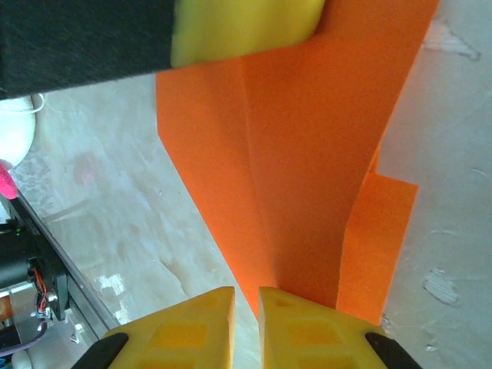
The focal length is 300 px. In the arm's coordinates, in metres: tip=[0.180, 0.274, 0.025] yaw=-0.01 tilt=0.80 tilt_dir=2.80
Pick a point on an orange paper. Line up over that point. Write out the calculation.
Orange paper: pixel (308, 154)
Where the gripper would land: (274, 286)
Error right in the image ~ 0.012 m
Error up in the image ~ 0.046 m
Image right, in the arm's axes = (cos(yaw), sin(yaw)) = (cos(-0.01), sin(-0.01)) = (1.000, -0.010)
Image up, in the arm's axes = (-sin(yaw), cos(yaw)) = (0.010, 1.000)
Move = error right * image right + error up * image up = 0.012 * (1.000, -0.010) + 0.046 * (0.010, 1.000) = (0.012, 0.046) m
New position = tip + move = (0.180, 0.274) + (0.012, 0.046) = (0.192, 0.320) m
Distance to move = sqrt(0.012**2 + 0.046**2) = 0.048 m
Lined up before the move (within 0.02 m)? 0.048 >= 0.02, so no
